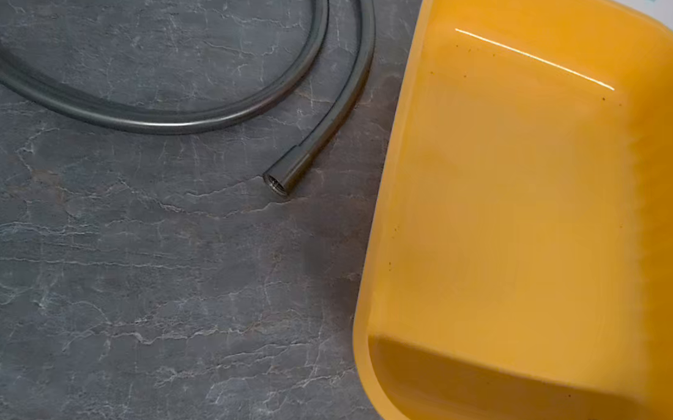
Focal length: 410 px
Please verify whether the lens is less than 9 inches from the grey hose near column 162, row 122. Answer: no
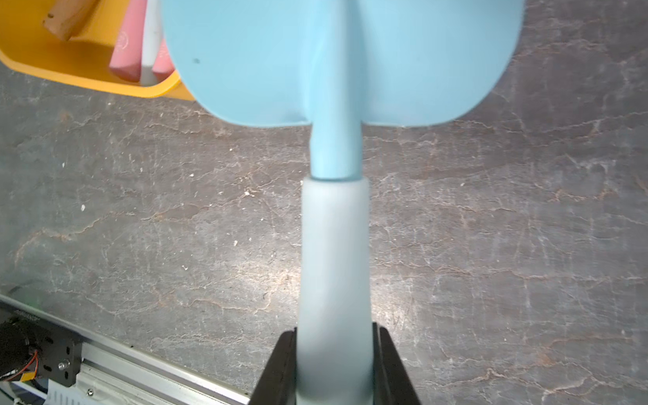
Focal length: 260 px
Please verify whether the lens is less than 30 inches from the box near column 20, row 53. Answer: yes
